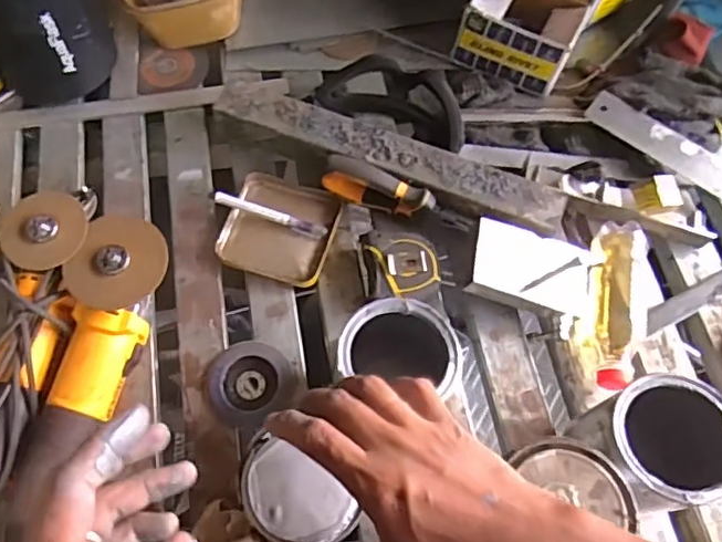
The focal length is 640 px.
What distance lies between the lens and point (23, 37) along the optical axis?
2.081ft

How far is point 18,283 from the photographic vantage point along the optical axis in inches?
22.33

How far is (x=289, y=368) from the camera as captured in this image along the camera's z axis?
2.060ft

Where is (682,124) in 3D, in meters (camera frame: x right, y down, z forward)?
(0.350, -0.161, 0.756)

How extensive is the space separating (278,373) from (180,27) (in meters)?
0.441

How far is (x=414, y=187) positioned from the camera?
682mm

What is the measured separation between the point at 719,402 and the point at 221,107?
545 mm

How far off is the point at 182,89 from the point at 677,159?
22.73 inches

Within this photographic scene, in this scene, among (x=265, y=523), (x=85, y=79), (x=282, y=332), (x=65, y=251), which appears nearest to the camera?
(x=265, y=523)

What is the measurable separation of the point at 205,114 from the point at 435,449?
0.545 meters

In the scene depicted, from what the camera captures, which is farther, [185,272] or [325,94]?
[325,94]

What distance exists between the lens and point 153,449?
0.332 metres

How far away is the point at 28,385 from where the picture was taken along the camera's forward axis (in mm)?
544

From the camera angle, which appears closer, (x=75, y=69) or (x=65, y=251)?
(x=65, y=251)

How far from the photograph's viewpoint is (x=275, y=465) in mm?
474

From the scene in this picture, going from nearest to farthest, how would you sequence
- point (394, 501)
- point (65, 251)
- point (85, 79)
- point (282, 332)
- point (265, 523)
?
point (394, 501)
point (265, 523)
point (65, 251)
point (282, 332)
point (85, 79)

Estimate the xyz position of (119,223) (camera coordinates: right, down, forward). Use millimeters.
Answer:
(-228, -45, 578)

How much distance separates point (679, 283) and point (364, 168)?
13.95 inches

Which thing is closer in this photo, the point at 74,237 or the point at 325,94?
the point at 74,237

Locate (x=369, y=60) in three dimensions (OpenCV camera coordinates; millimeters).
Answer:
(8, -240, 737)

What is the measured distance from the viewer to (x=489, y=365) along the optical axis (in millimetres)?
659

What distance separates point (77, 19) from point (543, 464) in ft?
2.060

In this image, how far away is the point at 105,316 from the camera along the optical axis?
0.563m
